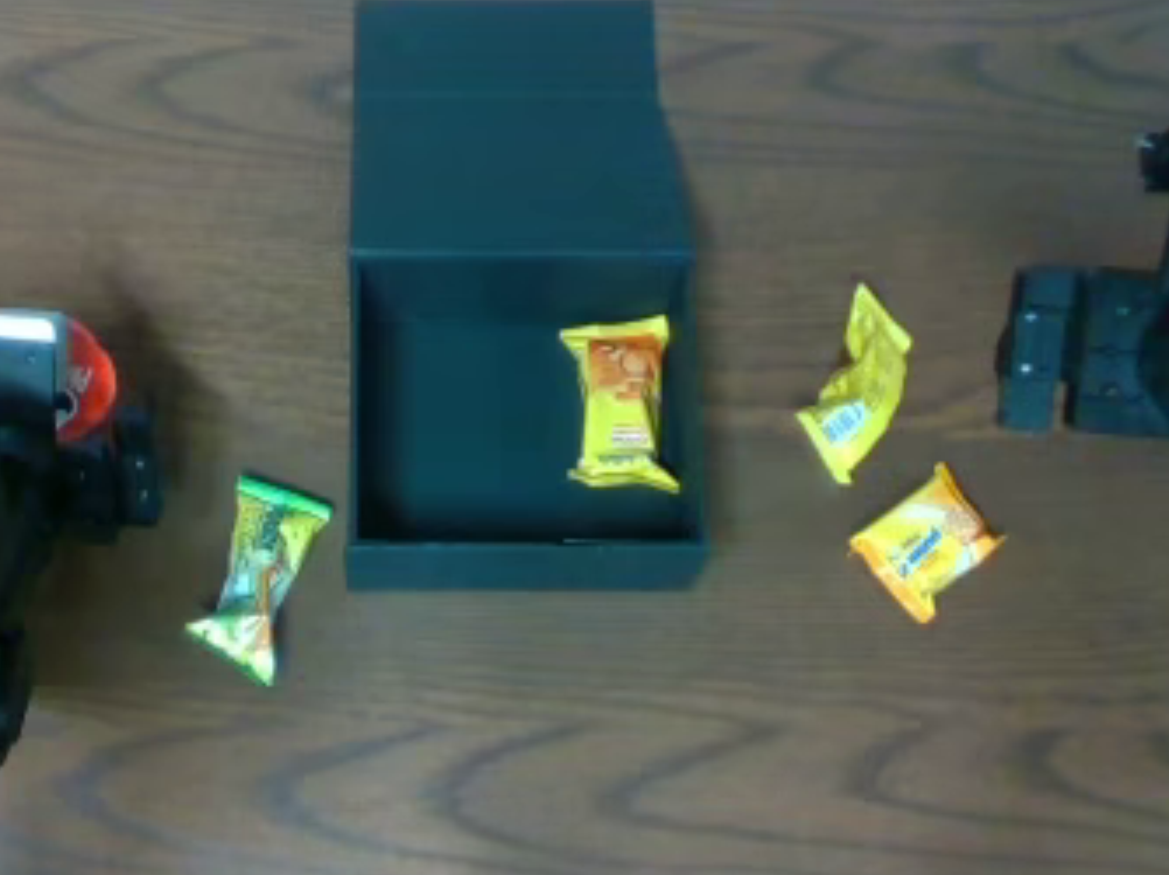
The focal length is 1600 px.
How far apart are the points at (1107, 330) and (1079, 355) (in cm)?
1.4
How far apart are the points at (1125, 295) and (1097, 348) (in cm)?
2.3
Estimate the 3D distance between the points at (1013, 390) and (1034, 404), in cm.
1.1
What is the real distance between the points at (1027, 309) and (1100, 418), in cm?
5.4
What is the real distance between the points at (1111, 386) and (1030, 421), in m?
0.038
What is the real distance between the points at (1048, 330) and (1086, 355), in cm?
2.4
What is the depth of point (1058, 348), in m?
0.656
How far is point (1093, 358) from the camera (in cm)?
63.6
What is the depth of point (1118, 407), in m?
0.638
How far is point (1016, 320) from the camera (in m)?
0.657
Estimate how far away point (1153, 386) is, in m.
0.626
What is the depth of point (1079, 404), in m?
0.638
